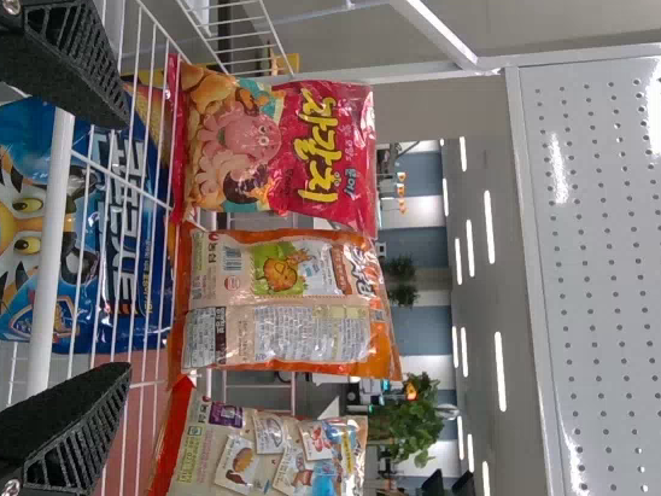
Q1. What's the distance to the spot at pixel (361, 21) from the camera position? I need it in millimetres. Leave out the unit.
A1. 1739

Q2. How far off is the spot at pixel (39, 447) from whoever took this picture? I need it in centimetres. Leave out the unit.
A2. 10.9

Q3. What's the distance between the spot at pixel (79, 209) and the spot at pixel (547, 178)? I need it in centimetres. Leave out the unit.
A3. 47.1

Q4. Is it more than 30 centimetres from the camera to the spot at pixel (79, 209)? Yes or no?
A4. yes

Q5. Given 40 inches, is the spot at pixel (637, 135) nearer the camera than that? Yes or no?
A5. yes

